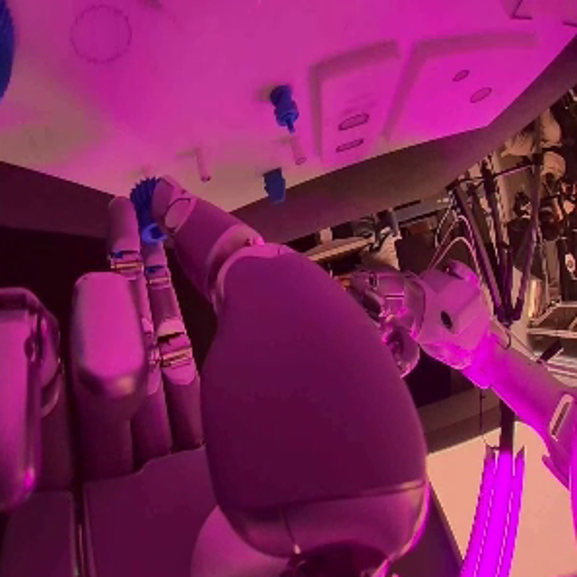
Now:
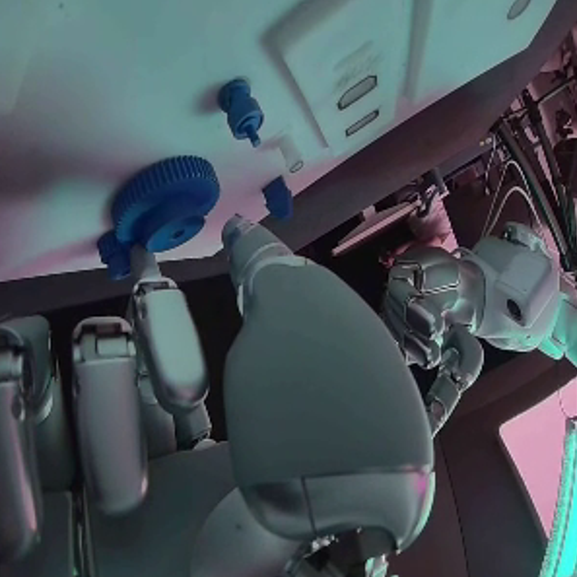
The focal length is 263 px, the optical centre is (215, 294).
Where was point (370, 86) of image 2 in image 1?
[362, 120]
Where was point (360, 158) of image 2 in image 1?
[338, 176]
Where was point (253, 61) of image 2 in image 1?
[298, 79]
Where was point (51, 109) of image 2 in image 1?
[182, 49]
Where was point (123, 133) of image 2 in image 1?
[207, 90]
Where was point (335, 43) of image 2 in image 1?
[350, 87]
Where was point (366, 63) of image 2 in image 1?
[364, 104]
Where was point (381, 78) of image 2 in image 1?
[371, 118]
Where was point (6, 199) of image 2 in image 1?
[107, 97]
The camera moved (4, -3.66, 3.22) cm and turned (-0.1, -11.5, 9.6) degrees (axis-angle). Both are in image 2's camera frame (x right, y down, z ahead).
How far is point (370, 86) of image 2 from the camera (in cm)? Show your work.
Same point in image 1: (362, 120)
Lens distortion: too large to triangulate
Estimated depth ≈ 10.2 cm
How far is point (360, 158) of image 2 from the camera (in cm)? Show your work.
Same point in image 1: (338, 176)
Lens distortion: too large to triangulate
Estimated depth ≈ 22.3 cm
